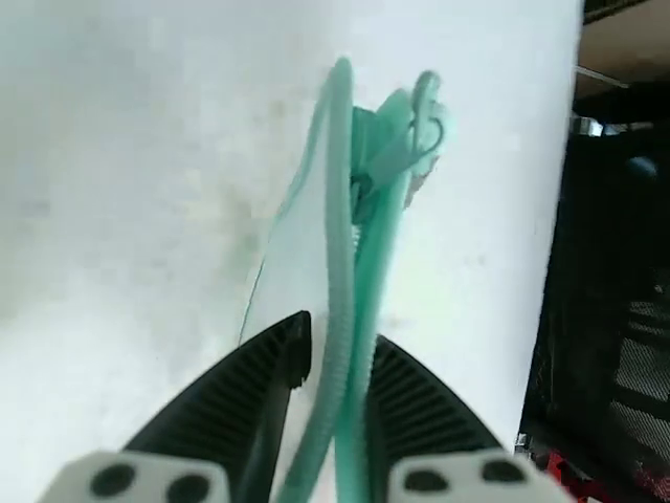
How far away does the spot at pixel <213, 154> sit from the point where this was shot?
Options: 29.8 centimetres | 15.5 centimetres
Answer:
29.8 centimetres
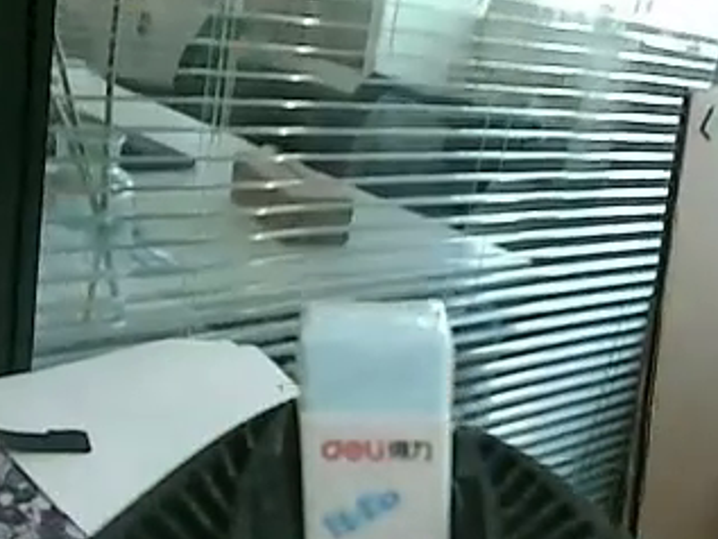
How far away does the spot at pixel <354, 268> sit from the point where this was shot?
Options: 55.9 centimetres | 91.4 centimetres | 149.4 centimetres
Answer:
91.4 centimetres
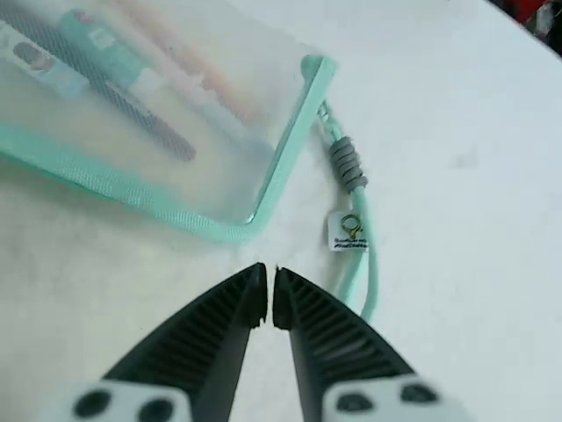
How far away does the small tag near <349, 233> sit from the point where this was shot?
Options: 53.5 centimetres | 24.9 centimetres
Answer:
24.9 centimetres
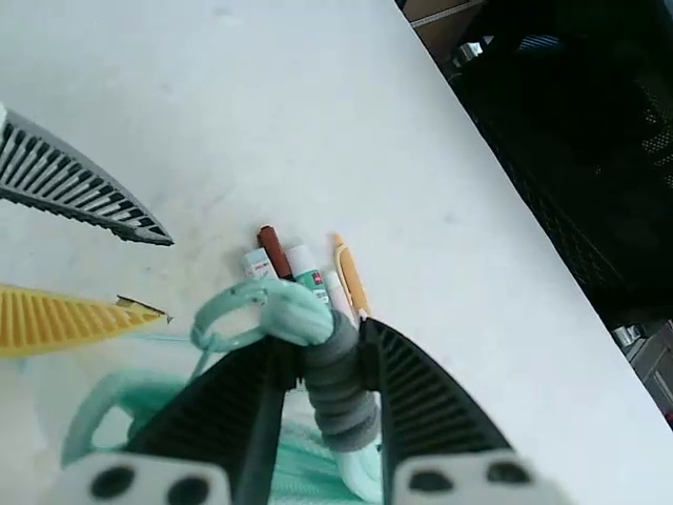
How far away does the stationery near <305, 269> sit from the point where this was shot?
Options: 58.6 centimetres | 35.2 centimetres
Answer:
35.2 centimetres
